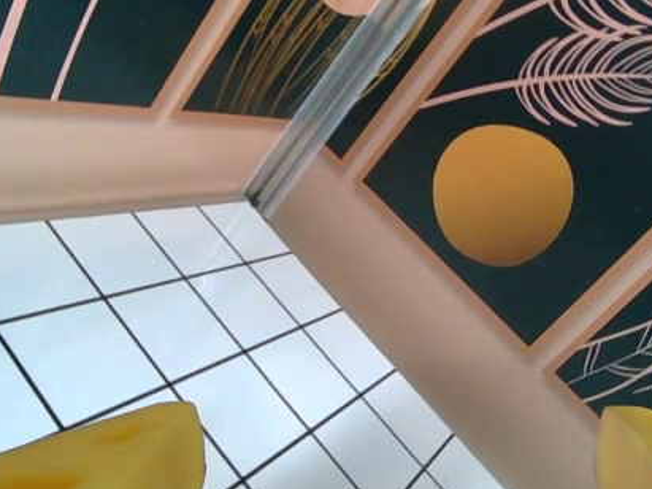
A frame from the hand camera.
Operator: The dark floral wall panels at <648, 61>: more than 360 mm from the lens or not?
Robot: Yep
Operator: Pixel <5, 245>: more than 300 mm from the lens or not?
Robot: Yep
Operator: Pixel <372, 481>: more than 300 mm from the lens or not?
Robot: Yep
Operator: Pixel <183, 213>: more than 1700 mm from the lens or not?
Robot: Nope
